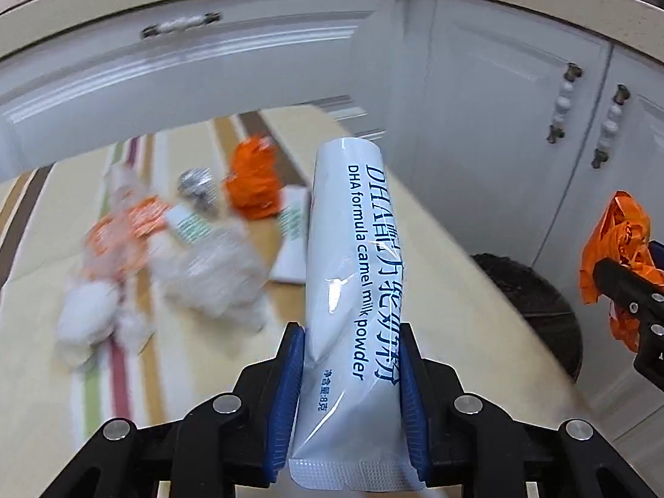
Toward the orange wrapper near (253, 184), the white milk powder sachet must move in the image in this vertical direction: up.
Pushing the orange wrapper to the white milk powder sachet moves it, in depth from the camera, closer
